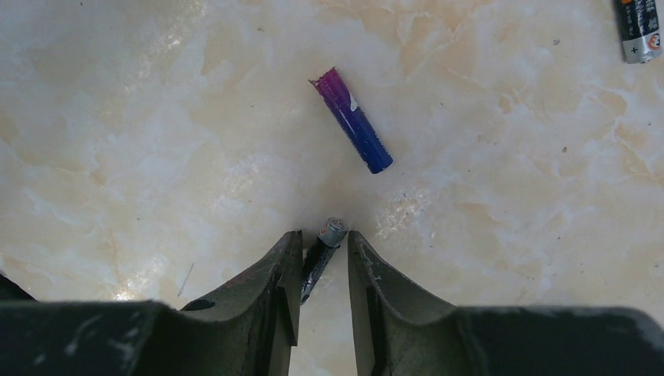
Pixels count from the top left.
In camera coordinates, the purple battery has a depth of 5 in.
